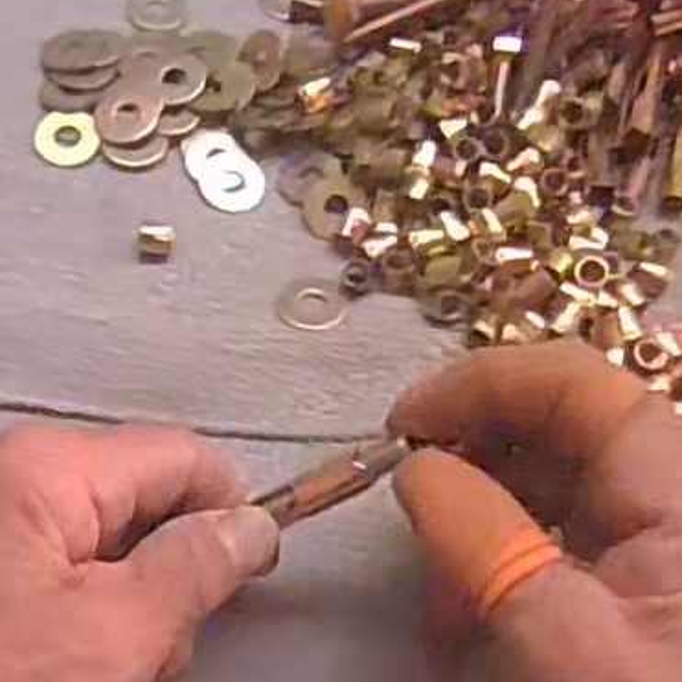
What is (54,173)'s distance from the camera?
32.3cm

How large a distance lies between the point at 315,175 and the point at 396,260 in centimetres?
4.3

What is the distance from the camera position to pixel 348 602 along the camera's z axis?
0.895 feet

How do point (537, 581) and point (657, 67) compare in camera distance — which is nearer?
point (537, 581)

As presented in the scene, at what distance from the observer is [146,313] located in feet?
0.98

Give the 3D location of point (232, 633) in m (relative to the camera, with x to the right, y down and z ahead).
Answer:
(-0.029, 0.077, 0.267)

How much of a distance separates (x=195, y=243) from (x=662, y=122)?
0.537 feet

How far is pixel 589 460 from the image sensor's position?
8.42 inches

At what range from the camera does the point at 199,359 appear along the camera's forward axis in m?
0.29

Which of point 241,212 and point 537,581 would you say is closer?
point 537,581

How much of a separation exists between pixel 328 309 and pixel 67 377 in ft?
0.27

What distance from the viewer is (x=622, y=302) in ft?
1.06

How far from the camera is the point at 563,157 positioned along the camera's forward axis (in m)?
0.34

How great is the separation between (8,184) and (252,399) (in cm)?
10.7

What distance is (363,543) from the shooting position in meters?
0.27

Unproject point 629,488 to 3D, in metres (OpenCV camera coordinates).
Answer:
(0.057, 0.030, 0.210)

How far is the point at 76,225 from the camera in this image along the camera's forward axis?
0.32 meters

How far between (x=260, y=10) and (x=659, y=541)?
0.821ft

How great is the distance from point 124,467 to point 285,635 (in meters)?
0.08

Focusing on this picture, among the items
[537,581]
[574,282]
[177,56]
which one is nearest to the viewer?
[537,581]

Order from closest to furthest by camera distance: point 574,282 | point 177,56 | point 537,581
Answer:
point 537,581
point 574,282
point 177,56

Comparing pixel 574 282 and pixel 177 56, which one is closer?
pixel 574 282

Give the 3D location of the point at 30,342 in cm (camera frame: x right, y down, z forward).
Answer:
(-8.8, 0.0, 28.4)
